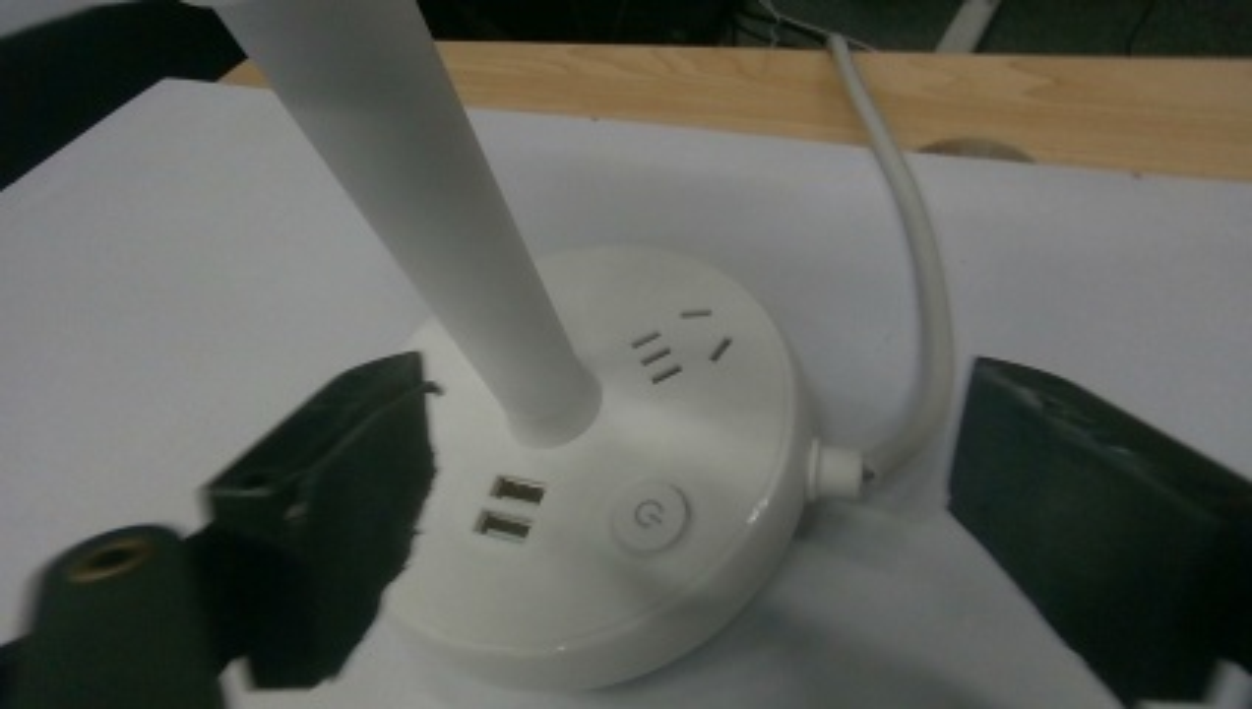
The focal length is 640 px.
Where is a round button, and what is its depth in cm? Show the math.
Position in the image: (651, 509)
Endpoints: (612, 516), (686, 516)
Apparent span = 686 - 612 = 74 px
True span ≈ 1.5 cm
Depth = focal length × true span / apparent span = 640 × 1.5 / 74 = 13.0 cm
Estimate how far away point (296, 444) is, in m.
0.069
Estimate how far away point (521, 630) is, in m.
0.125
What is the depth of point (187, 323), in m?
0.271
